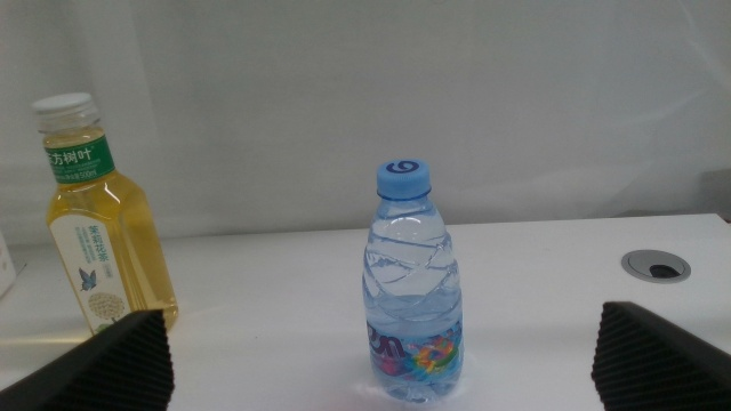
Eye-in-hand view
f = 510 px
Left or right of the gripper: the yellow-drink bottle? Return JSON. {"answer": "left"}
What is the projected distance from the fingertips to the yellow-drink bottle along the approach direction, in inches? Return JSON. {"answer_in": 9.7}
